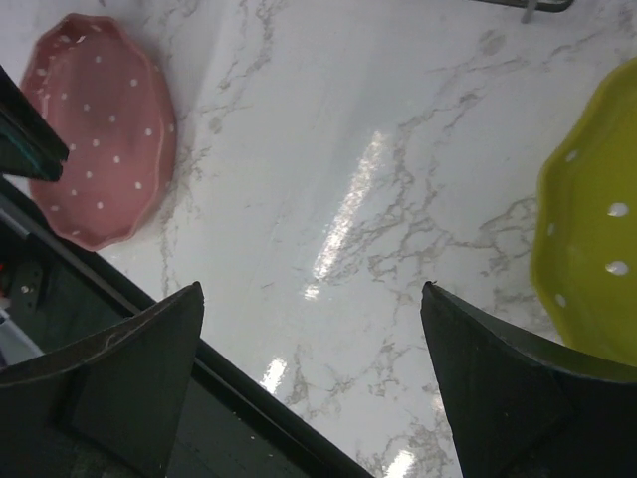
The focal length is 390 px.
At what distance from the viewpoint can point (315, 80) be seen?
0.257 m

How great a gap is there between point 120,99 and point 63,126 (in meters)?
0.077

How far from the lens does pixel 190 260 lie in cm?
32.7

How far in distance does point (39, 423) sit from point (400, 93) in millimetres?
229

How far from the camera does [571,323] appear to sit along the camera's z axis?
0.633 feet

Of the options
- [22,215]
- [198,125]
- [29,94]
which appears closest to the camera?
[198,125]

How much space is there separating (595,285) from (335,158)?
16.2 cm

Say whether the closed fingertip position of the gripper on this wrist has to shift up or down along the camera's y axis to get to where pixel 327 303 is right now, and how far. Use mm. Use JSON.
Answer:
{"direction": "down", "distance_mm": 24}

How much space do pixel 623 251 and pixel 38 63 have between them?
46.5 centimetres

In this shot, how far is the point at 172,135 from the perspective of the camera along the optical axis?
0.313m

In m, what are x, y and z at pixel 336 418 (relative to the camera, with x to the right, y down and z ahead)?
(0.015, 0.130, 0.283)

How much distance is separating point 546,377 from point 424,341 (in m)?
0.183

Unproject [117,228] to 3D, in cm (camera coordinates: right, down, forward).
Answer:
(-17.7, -1.0, 34.6)

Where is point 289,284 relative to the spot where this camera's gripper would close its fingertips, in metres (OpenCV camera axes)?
(-0.018, 0.012, 0.137)

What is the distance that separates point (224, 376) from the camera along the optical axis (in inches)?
12.94

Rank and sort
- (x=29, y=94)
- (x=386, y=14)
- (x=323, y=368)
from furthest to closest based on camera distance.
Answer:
(x=29, y=94) > (x=323, y=368) > (x=386, y=14)

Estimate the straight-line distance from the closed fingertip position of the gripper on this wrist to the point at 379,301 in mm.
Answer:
118

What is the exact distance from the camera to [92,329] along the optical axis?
395 mm

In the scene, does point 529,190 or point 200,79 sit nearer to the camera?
point 529,190

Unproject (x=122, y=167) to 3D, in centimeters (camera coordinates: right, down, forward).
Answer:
(-16.9, -6.3, 33.8)

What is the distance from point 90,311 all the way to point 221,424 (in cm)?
18.3

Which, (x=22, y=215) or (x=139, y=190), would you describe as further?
(x=22, y=215)

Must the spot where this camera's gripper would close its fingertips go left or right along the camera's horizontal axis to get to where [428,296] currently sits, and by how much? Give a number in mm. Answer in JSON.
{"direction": "right", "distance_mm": 43}

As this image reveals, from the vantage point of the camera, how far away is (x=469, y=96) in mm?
217

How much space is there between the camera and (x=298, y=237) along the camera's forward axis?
10.94 inches

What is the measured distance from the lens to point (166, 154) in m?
0.311

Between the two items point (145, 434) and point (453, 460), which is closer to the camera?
point (145, 434)
